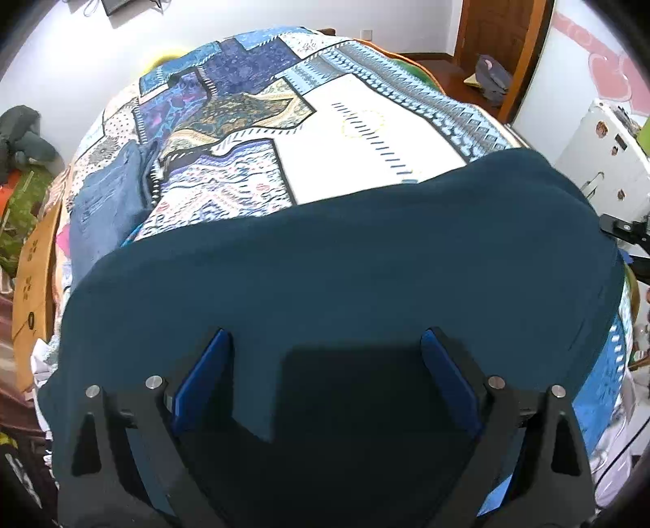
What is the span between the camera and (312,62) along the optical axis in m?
0.373

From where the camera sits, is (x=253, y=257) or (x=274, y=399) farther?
(x=253, y=257)

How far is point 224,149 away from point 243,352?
25.8 cm

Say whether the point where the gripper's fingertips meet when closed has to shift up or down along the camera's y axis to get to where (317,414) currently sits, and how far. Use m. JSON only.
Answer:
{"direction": "down", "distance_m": 0.033}

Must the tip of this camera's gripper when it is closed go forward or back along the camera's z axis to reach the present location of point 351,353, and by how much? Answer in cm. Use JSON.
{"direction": "back", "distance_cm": 1.9}

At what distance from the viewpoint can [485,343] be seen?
0.353ft

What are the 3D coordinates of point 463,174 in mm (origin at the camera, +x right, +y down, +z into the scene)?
(110, -70, 169)

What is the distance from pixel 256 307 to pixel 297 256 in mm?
36

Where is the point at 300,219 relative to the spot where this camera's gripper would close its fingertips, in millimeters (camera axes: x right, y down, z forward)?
(-16, -62, 27)

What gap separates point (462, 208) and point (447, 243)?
0.035 meters

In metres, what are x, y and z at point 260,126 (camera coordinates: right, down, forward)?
(-0.087, -0.179, 0.289)

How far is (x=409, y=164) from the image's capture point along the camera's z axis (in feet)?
0.700

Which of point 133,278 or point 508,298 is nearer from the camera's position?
point 508,298

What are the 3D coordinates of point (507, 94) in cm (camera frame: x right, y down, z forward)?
(90.9, -83.7, 77.9)

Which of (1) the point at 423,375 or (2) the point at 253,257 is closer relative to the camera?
(1) the point at 423,375

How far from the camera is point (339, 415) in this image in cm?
9.8

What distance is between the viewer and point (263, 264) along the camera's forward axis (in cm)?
13.9

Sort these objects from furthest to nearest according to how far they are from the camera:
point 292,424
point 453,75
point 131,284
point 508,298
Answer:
1. point 453,75
2. point 131,284
3. point 508,298
4. point 292,424

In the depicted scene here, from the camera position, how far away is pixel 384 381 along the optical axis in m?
0.104

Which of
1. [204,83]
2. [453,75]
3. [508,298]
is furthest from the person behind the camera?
[453,75]

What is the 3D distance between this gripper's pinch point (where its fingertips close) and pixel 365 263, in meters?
0.040

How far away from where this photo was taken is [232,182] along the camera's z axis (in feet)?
0.802

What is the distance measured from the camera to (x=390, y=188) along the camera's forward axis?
0.171m

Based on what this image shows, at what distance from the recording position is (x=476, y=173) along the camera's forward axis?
0.168m

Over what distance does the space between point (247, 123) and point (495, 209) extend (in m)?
0.307

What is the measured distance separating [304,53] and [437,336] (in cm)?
55.5

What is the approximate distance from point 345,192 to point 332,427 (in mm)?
182
